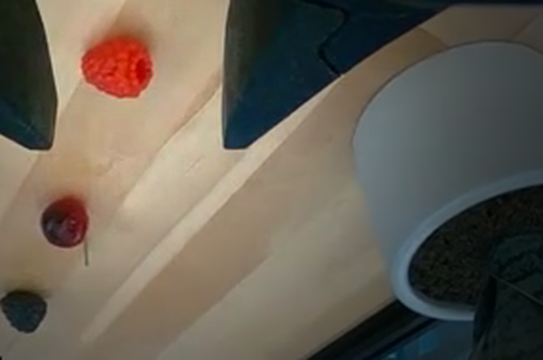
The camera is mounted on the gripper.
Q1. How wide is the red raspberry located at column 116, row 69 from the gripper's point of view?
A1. Around 27 mm.

